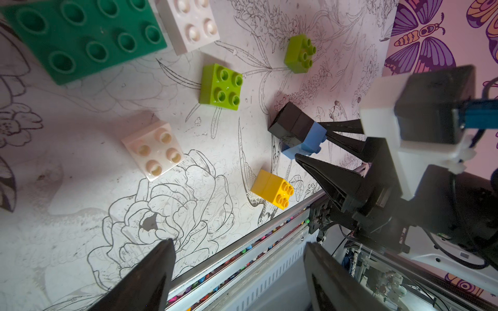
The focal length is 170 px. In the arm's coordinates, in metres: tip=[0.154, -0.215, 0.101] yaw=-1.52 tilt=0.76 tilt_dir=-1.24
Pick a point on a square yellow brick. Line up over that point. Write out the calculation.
Square yellow brick: pixel (272, 188)
Spot straight below the gripper: (172, 189)
Offset right in the picture ~ 0.110 m
Offset up in the picture ~ -0.025 m
Picture right, in the arm's axes = (cos(yaw), sin(yaw)) = (cos(-1.52), sin(-1.52)) = (0.051, -0.999)
Picture up, in the arm's axes = (-sin(yaw), cos(yaw)) = (0.999, 0.051)
Move = offset right * picture right + offset up * picture up = 0.110 * (0.051, -0.999) + (-0.025) * (0.999, 0.051) = (-0.019, -0.111) m
Target = tip + move = (0.154, -0.215) + (-0.019, -0.111) = (0.135, -0.326) m
Distance to move = sqrt((-0.019)**2 + (-0.111)**2) = 0.113 m
Already lined up (within 0.02 m)? 0.113 >= 0.02, so no
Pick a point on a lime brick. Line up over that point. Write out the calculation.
Lime brick: pixel (222, 81)
Spot straight below the gripper: (172, 189)
Offset right in the picture ~ 0.042 m
Offset up in the picture ~ 0.089 m
Picture right, in the arm's axes = (cos(yaw), sin(yaw)) = (cos(-1.52), sin(-1.52)) = (0.051, -0.999)
Picture up, in the arm's axes = (-sin(yaw), cos(yaw)) = (0.999, 0.051)
Move = offset right * picture right + offset up * picture up = 0.042 * (0.051, -0.999) + 0.089 * (0.999, 0.051) = (0.091, -0.037) m
Target = tip + move = (0.154, -0.215) + (0.091, -0.037) = (0.245, -0.252) m
Distance to move = sqrt(0.091**2 + (-0.037)**2) = 0.098 m
Already lined up (within 0.02 m)? 0.098 >= 0.02, so no
